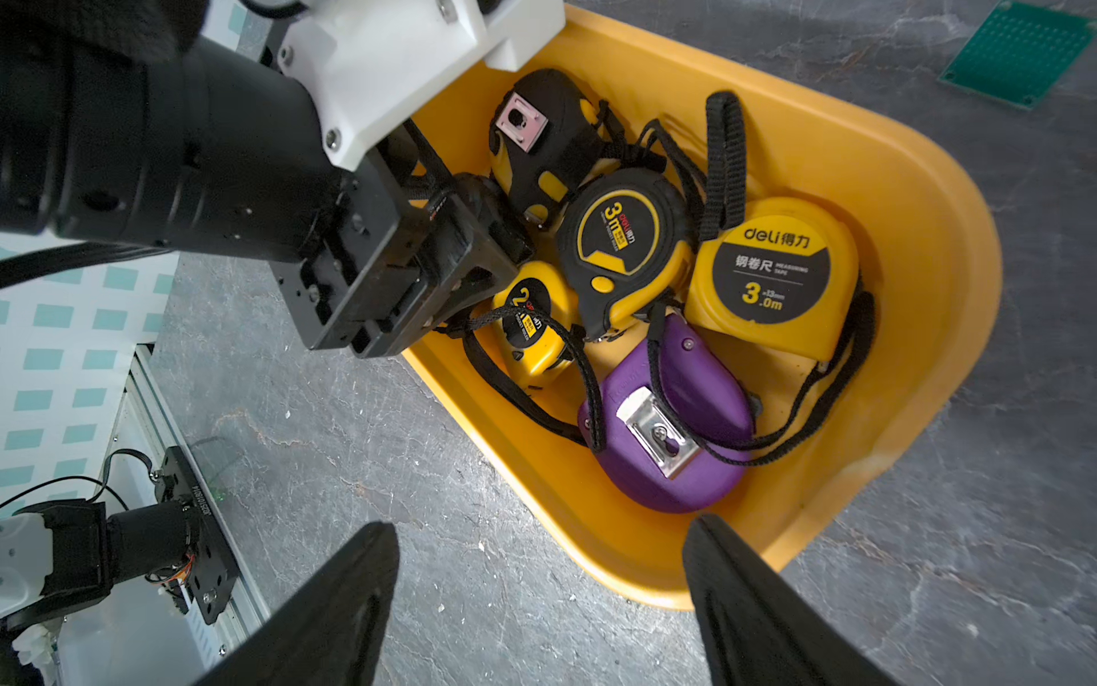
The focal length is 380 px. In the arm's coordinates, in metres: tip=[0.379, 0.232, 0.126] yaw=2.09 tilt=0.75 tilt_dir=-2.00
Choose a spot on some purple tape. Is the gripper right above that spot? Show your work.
Purple tape: at (669, 427)
Spot straight below the gripper: (634, 478)
Offset right in the picture ≈ 0.017 m
Offset up in the picture ≈ 0.021 m
Picture right, in the arm's axes = (cos(yaw), sin(yaw)) = (cos(2.09), sin(2.09)) = (-0.496, 0.868)
Picture up, in the arm's axes = (-sin(yaw), cos(yaw)) = (-0.868, -0.496)
Move = offset right * picture right + offset up * picture up = 0.017 * (-0.496, 0.868) + 0.021 * (-0.868, -0.496) = (-0.027, 0.004) m
New position = tip + move = (0.379, 0.232) + (-0.027, 0.004) = (0.352, 0.236) m
Length of the move = sqrt((-0.027)^2 + 0.004^2) = 0.027 m
Lined up (within 0.02 m)? 0.027 >= 0.02, so no
